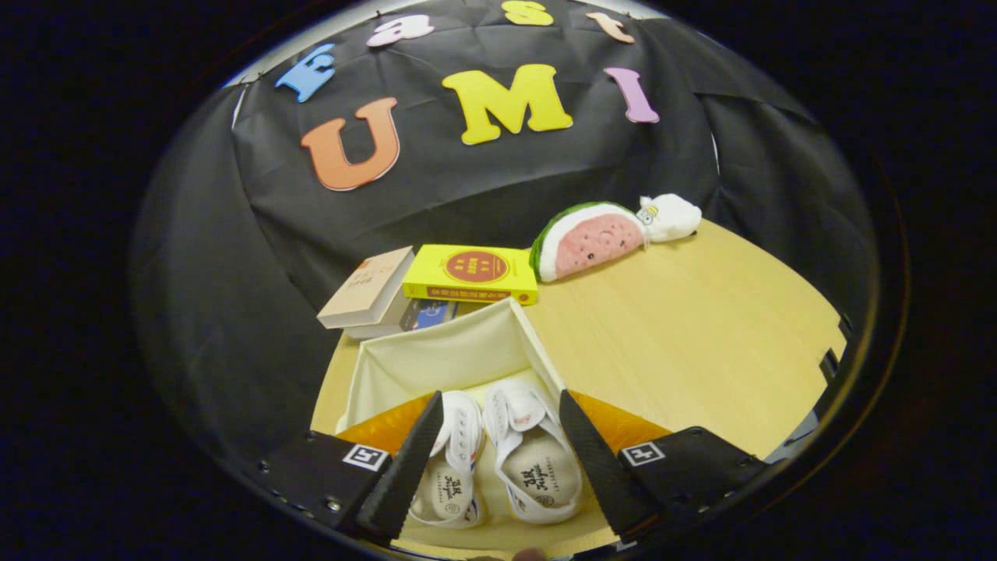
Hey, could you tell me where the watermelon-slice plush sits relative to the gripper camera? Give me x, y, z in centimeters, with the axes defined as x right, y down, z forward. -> 18.5, -12.6, 49.4
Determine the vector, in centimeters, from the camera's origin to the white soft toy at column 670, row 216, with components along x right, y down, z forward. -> 41.9, -19.8, 51.7
